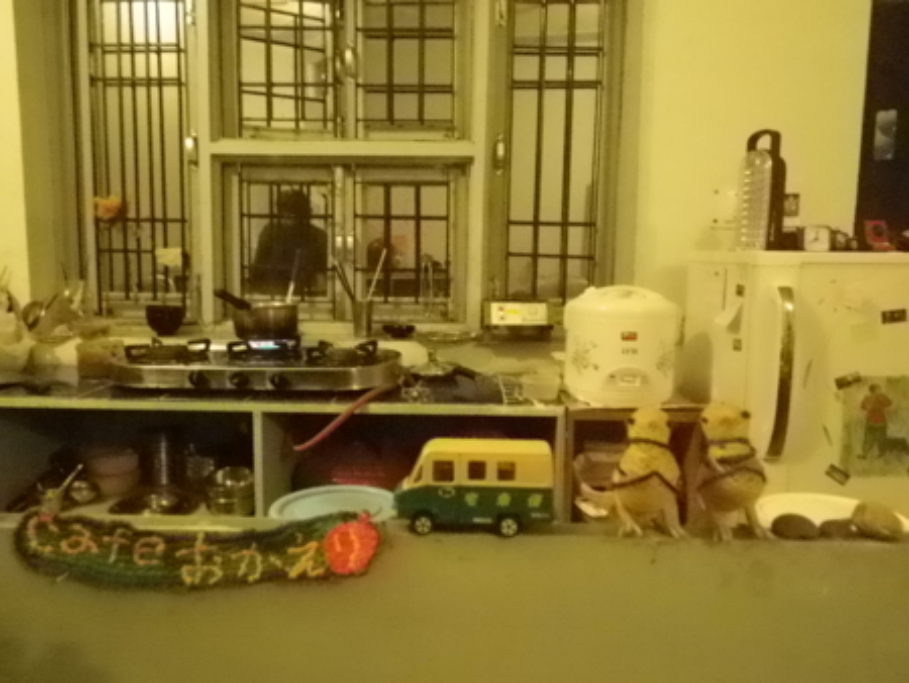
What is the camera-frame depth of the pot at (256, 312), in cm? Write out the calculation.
Edge pixels: (214, 294), (298, 311)
Physical span parallel to the image plane ≈ 20.2 cm
Span in the image = √((298 - 214)² + (311 - 294)²) = 86 px
Focal length ≈ 730 px
Distance from the camera = focal length × physical span / span in the image = 730 × 20.2 / 86 = 171.5 cm
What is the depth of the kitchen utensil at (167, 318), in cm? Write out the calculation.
Edge pixels: (145, 316), (185, 316)
Physical span parallel to the image plane ≈ 11.0 cm
Span in the image = 185 - 145 = 40 px
Distance from the camera = focal length × physical span / span in the image = 730 × 11.0 / 40 = 200.8 cm
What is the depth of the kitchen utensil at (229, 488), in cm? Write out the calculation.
Edge pixels: (229, 466), (229, 515)
Physical span parallel to the image plane ≈ 11.4 cm
Span in the image = 515 - 466 = 49 px
Distance from the camera = focal length × physical span / span in the image = 730 × 11.4 / 49 = 169.8 cm
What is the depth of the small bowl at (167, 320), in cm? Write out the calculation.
Edge pixels: (145, 315), (185, 315)
Physical span parallel to the image plane ≈ 11.0 cm
Span in the image = 185 - 145 = 40 px
Distance from the camera = focal length × physical span / span in the image = 730 × 11.0 / 40 = 200.8 cm
